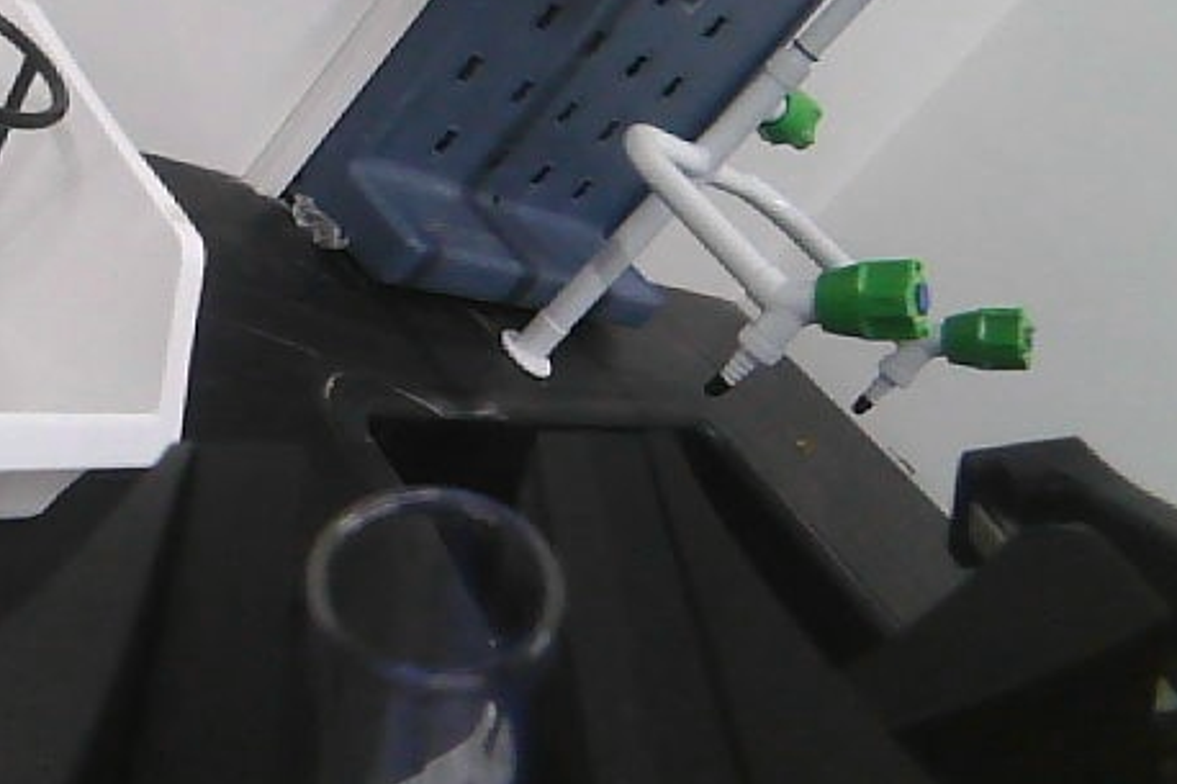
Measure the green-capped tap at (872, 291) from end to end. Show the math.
Real span ≈ 3.9 cm
Edges: (872, 260), (872, 338)
Span in pixels = 338 - 260 = 78 px
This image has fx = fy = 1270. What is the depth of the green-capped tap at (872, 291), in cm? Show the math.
Depth = focal length * real span / span in pixels = 1270 * 3.9 / 78 = 63.5 cm
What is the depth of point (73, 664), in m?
0.081
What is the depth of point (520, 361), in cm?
88.0
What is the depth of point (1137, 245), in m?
1.212
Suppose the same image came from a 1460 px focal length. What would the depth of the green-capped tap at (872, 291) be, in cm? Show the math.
Depth = focal length * real span / span in pixels = 1460 * 3.9 / 78 = 73.0 cm
